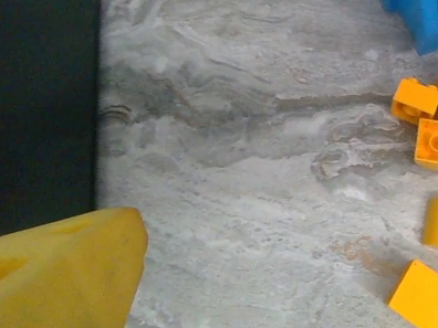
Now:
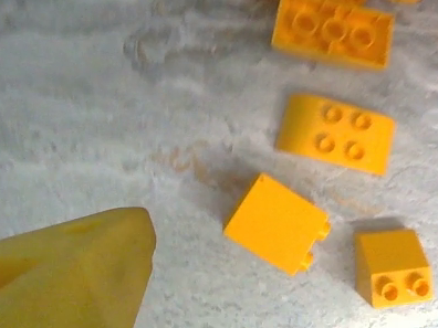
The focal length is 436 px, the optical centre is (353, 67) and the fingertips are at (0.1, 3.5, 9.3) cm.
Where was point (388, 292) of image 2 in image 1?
out of view
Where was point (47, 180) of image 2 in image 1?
[264, 263]
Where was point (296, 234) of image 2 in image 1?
out of view
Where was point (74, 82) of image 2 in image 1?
[280, 192]
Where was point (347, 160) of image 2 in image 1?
out of view
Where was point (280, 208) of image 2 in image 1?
[430, 288]
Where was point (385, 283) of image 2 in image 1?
out of view
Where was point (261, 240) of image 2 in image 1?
[417, 314]
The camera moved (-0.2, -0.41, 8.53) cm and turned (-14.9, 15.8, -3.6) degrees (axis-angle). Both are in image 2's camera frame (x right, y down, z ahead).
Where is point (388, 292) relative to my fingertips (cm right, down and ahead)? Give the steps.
Same point in image 1: out of view, so can't triangulate
Estimated depth ≈ 20.9 cm
Right of the camera = (x − centre x) × depth / focal length = (388 − 353) × 20.9 / 436 = 1.7 cm
Down from the camera = (y − centre y) × depth / focal length = (292 − 67) × 20.9 / 436 = 10.8 cm
From the fingertips = (right, down, depth) − fingertips = (1.7, 10.8, 20.9) − (0.1, 3.5, 9.3) = (1.6, 7.3, 11.6) cm
If I closed now, would that point be between the fingertips? no
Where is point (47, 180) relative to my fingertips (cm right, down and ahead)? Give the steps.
Same point in image 1: (264, 263)
Lens distortion: small
Corrected for the turn = (264, 263) rotated by (14.9, -15.8, 3.6) degrees = (131, 141)
Disparity in x = 131 − 47 = 84 px
Pixels from centre = 131 − 353 = -222 px
Depth = (focal length × move right − pixels from centre × move ahead) / disparity = (436 × (-0.2) − (-222) × 8.53) / 84 = (-87.2 − (-1893.66)) / 84 = 1806.46 / 84 = 21.5 cm
Right of the camera ≈ -15.4 cm
Down from the camera ≈ 5.7 cm
From the fingertips = (right, down, depth) − fingertips = (-15.4, 5.7, 21.5) − (0.1, 3.5, 9.3) = (-15.5, 2.2, 12.2) cm
If I closed now, would that point be between the fingertips? no
